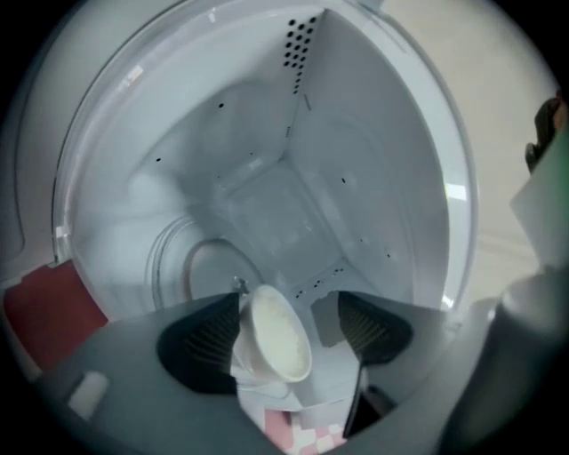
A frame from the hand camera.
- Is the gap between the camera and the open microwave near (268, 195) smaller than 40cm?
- Yes
